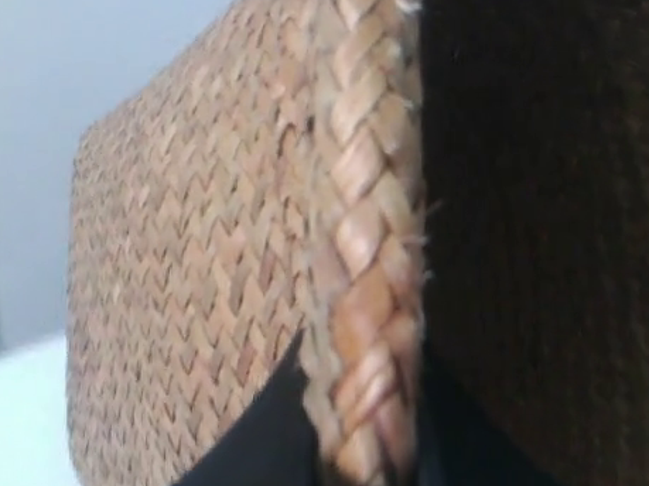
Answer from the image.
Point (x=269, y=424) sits 8.6 centimetres from the camera.
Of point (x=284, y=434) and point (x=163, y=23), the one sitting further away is point (x=163, y=23).
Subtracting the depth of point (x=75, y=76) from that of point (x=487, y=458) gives -61.9 centimetres.
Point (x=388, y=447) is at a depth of 7.7 centimetres.
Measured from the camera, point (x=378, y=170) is 8.0 centimetres away.
